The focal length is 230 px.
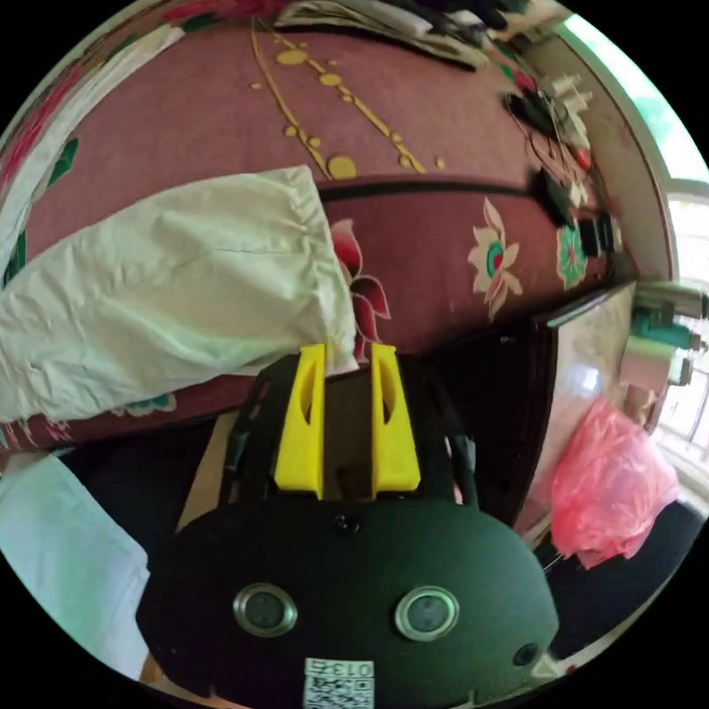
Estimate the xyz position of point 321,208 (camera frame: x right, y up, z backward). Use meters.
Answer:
(-0.038, 0.171, -0.232)

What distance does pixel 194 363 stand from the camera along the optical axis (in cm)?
23.6

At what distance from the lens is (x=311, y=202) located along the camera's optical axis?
0.222 metres

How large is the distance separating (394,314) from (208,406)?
0.296 metres

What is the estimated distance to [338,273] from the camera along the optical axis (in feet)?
0.849

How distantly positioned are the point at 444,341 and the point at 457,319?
0.135ft

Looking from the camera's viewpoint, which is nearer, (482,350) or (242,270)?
(242,270)

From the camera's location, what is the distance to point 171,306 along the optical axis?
8.40 inches

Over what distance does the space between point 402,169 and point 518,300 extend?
0.303m

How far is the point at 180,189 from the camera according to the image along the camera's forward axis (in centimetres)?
17.6

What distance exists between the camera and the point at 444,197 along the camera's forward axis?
0.890 feet

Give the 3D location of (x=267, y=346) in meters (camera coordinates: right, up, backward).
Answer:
(-0.102, 0.009, -0.253)

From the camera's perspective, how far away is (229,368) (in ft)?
0.828

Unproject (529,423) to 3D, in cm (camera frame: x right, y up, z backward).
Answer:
(29.3, -11.6, -30.6)

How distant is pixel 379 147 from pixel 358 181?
0.229ft

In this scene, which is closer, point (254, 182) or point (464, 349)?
point (254, 182)

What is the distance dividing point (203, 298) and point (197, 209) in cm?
10.9

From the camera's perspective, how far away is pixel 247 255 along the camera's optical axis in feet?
0.752

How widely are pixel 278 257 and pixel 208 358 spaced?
14.8 cm

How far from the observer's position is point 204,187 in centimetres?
18.3

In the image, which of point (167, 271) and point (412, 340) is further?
point (412, 340)
